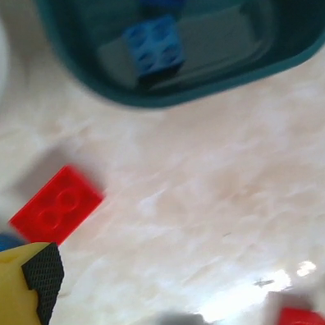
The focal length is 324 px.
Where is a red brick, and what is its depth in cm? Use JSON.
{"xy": [56, 204], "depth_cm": 19.6}
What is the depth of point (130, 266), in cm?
22.4
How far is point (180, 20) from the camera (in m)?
0.228
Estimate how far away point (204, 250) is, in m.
0.233
